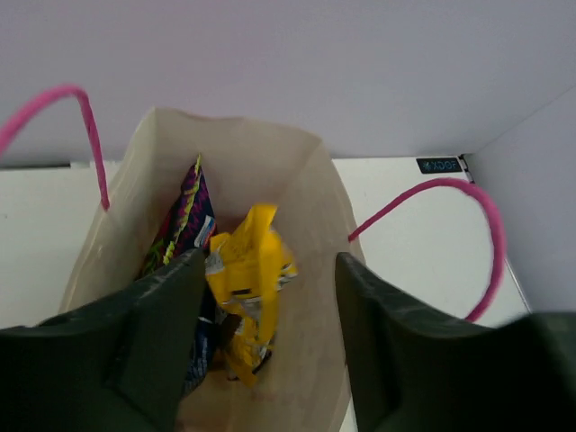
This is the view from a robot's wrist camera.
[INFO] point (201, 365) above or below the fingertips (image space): below
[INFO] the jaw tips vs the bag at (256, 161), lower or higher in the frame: lower
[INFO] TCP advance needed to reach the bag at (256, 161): 12 centimetres
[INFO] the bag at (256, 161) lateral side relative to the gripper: left
